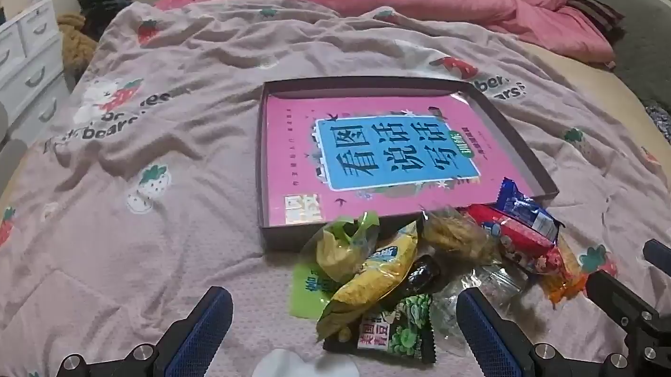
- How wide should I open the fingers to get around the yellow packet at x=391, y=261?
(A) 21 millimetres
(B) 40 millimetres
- A
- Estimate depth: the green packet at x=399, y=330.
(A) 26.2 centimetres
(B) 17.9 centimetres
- B
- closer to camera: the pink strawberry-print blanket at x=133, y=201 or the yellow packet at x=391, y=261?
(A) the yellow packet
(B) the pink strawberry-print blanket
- A
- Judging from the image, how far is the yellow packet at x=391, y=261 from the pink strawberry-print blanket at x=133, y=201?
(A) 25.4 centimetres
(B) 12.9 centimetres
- A
